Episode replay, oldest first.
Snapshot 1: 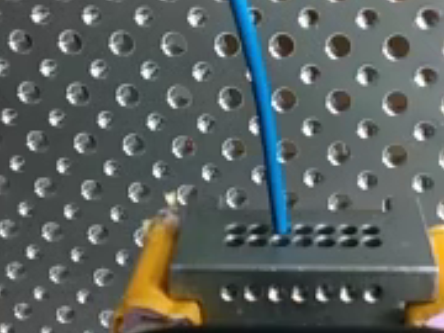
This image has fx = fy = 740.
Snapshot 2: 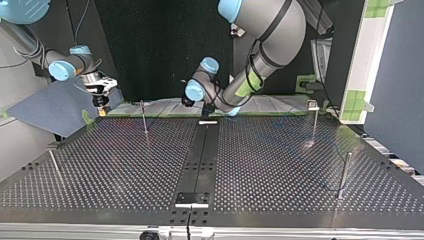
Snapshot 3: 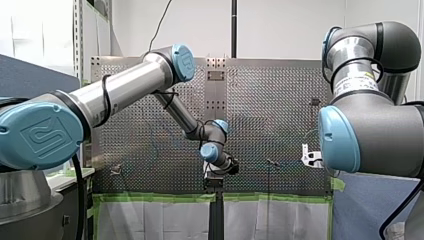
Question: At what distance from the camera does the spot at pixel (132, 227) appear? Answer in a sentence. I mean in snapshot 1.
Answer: It's 305 millimeters away.

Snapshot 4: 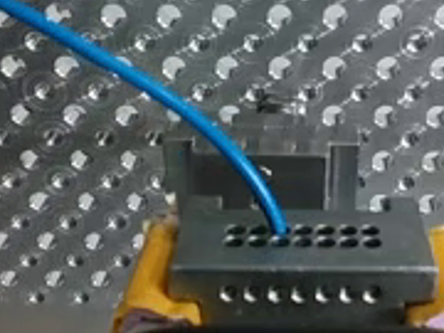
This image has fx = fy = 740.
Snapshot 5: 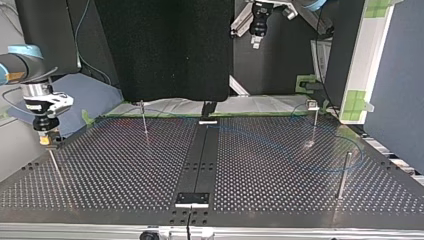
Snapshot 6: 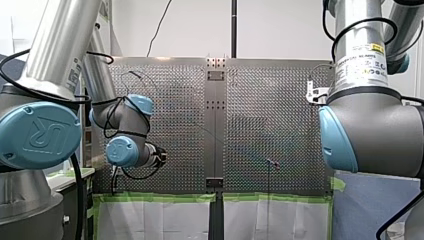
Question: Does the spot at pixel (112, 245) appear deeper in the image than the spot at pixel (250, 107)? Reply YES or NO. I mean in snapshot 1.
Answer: YES

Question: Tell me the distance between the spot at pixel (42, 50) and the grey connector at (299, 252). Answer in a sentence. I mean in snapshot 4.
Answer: That's roughly 192 millimeters.

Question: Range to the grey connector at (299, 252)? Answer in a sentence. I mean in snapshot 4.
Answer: The grey connector at (299, 252) sits about 114 millimeters away.

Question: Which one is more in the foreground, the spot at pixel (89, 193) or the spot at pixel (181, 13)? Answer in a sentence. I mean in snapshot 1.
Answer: The spot at pixel (181, 13) is nearer.

